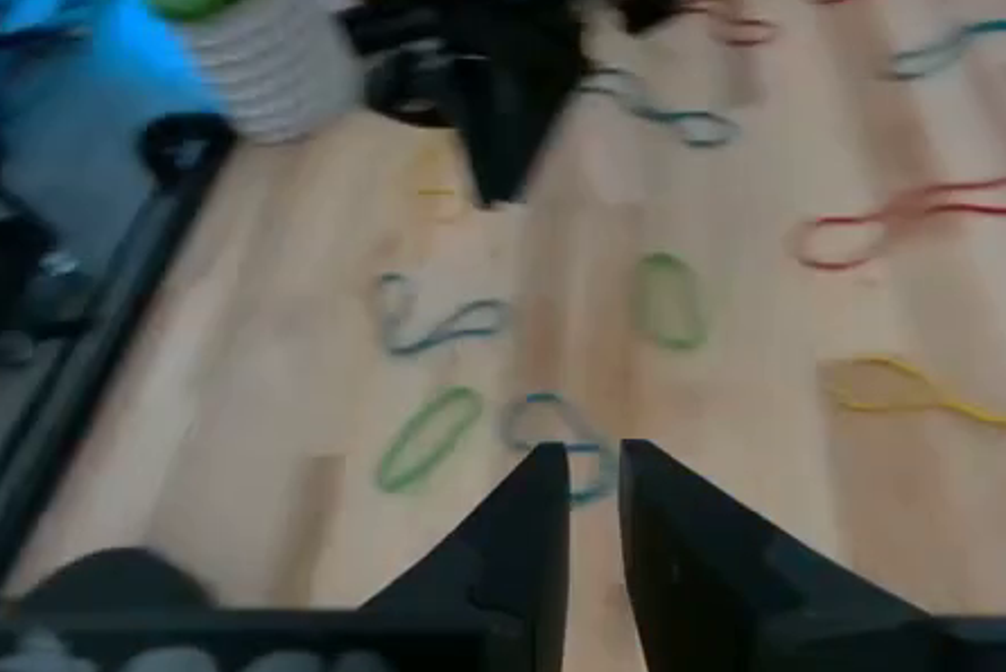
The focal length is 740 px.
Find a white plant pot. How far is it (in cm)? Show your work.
Pixel: (272, 53)
Endpoints: (218, 93), (335, 25)
Apparent size = √((335 - 218)² + (93 - 25)²) = 135 px
Physical size ≈ 12.2 cm
Depth = focal length · physical size / apparent size = 740 · 12.2 / 135 = 66.9 cm
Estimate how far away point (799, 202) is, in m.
0.448
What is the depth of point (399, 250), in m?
0.539
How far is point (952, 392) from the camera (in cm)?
34.4
